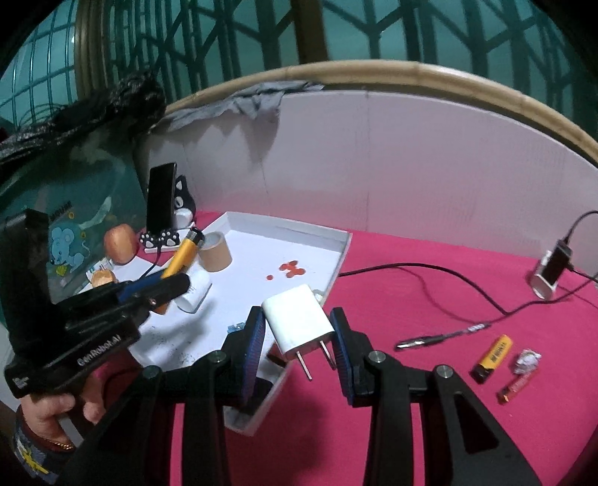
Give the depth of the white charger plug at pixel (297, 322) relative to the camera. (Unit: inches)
Approximately 4.0 in.
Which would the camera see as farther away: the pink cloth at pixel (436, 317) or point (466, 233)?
point (466, 233)
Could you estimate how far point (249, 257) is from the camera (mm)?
Roughly 387 mm.
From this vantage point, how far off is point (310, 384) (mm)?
Point (310, 384) sits about 220 mm away.
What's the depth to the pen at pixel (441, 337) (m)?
0.226 m or so.
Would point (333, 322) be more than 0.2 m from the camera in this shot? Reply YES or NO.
NO
